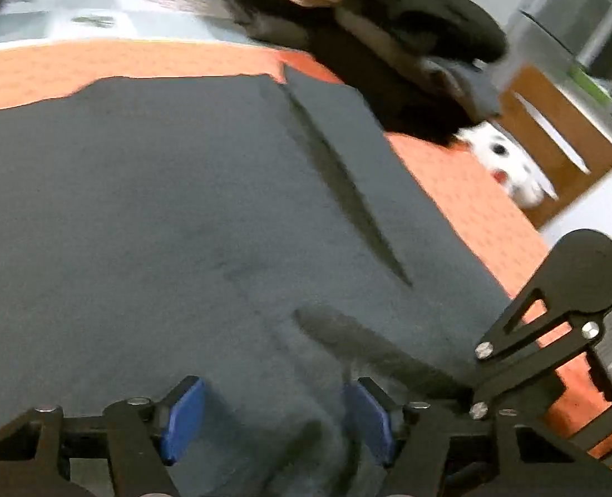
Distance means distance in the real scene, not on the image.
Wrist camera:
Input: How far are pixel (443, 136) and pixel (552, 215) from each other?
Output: 0.647 m
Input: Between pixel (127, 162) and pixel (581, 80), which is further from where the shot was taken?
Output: pixel (581, 80)
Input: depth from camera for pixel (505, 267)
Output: 0.378 m
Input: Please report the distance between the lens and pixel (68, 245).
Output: 0.183 m
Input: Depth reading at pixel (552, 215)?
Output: 0.941 m
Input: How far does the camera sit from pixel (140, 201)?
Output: 0.219 m
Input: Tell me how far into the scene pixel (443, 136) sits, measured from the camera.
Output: 0.493 m
